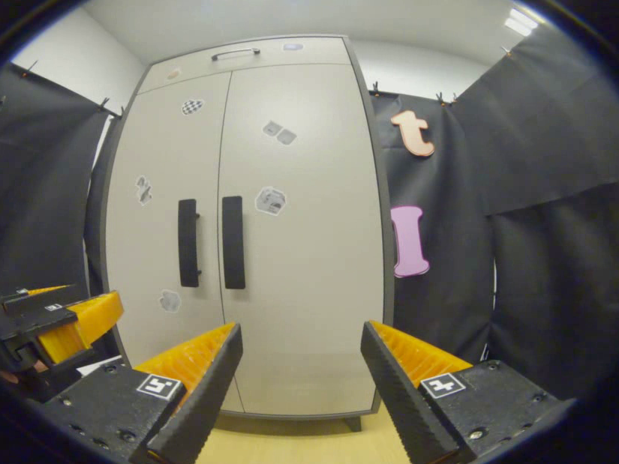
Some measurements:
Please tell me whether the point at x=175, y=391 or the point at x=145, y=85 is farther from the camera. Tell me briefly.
Farther: the point at x=145, y=85

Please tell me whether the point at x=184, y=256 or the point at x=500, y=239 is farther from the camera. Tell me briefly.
Farther: the point at x=500, y=239

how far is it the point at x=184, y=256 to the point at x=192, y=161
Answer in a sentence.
My estimate is 187 millimeters.

